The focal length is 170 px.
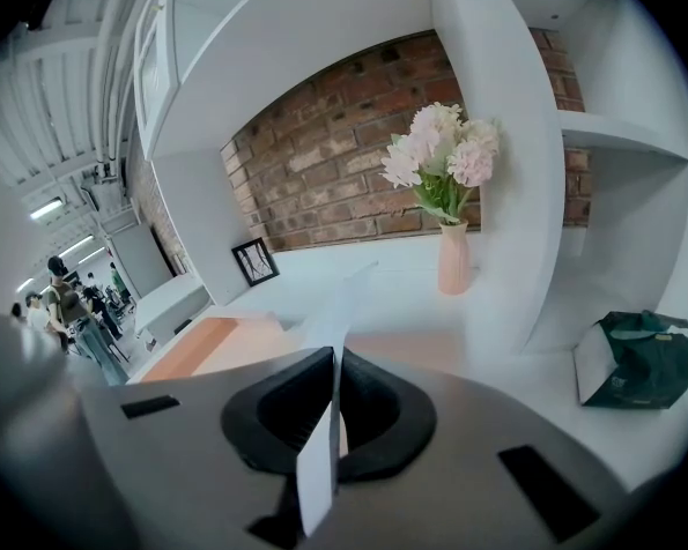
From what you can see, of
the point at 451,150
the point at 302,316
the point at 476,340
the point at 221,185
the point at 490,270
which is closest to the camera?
the point at 451,150

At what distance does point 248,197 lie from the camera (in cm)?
60.0

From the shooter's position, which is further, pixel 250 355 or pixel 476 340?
pixel 250 355

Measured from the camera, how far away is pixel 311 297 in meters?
0.43

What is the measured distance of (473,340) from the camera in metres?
0.21

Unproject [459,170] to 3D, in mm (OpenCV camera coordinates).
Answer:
(108, -95, 130)

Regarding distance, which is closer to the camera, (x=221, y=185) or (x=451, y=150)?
(x=451, y=150)

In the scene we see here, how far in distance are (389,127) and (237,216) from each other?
0.55 m

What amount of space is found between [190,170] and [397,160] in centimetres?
59.8

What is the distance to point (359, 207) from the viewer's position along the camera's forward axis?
18.19 inches

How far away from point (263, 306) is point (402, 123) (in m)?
0.58

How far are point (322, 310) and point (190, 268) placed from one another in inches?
47.09

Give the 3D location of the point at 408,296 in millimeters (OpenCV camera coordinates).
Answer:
(129, 43, 339)

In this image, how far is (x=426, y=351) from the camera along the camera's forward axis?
223 mm

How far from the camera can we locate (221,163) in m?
0.46

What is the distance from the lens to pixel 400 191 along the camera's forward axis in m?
0.40

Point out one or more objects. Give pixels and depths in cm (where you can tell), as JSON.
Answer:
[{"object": "paper", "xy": [318, 460]}, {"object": "folder", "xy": [214, 344], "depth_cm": 33.0}]

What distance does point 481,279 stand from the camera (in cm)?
30.9
